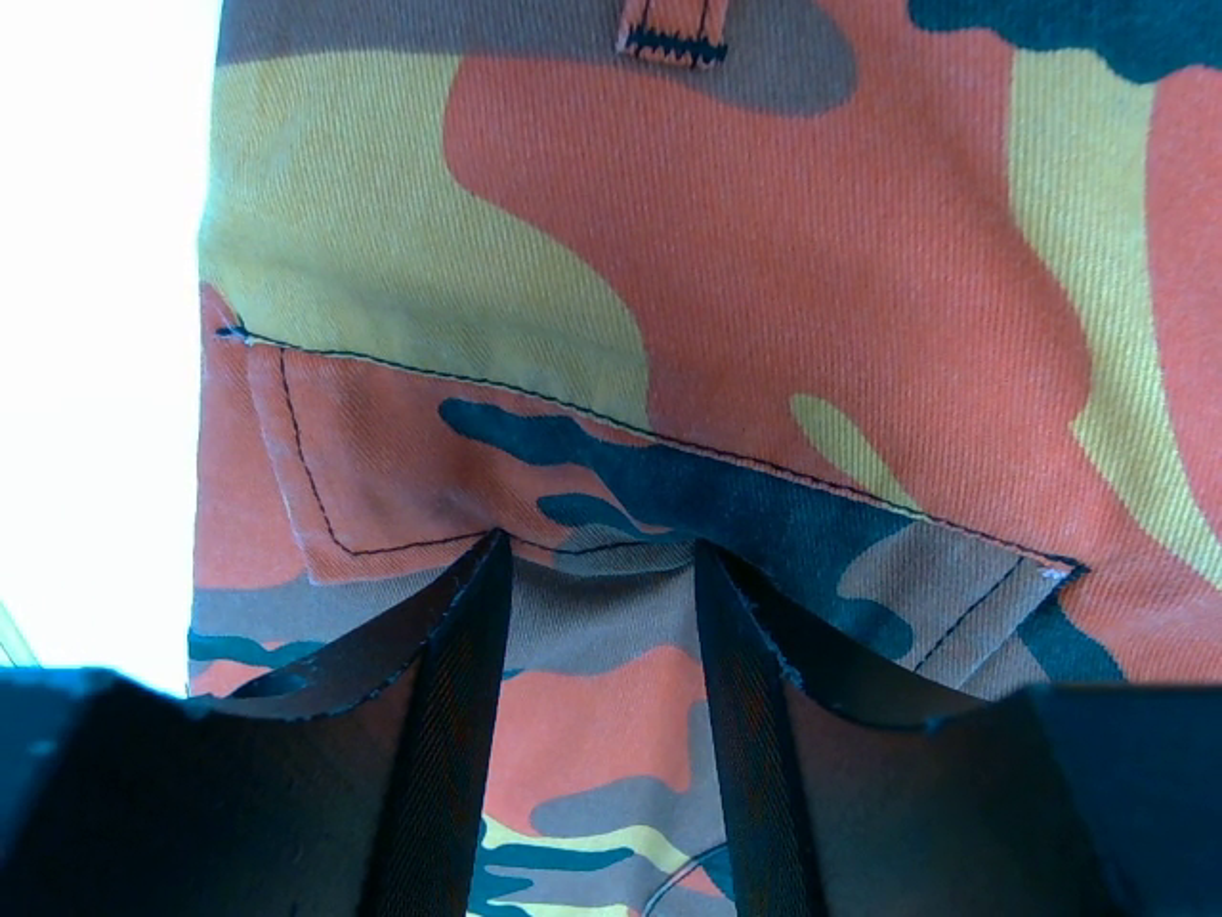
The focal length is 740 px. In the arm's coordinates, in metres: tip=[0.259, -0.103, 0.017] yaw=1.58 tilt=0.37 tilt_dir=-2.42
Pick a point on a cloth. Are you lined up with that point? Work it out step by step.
Cloth: pixel (846, 300)
Where the gripper would land: (590, 563)
Gap right in the picture ≈ 0.038 m
Gap up in the picture ≈ 0.068 m
Picture right, in the arm's axes = (cos(yaw), sin(yaw)) = (cos(1.58), sin(1.58)) = (-0.009, 1.000)
Picture up, in the arm's axes = (-sin(yaw), cos(yaw)) = (-1.000, -0.009)
Move = gap right × picture right + gap up × picture up = 0.038 × (-0.009, 1.000) + 0.068 × (-1.000, -0.009) = (-0.068, 0.037) m
Target = tip + move = (0.259, -0.103) + (-0.068, 0.037) = (0.191, -0.066) m
Length of the move = √((-0.068)² + 0.037²) = 0.077 m
Lined up (within 0.02 m)? 0.077 ≥ 0.02, so no
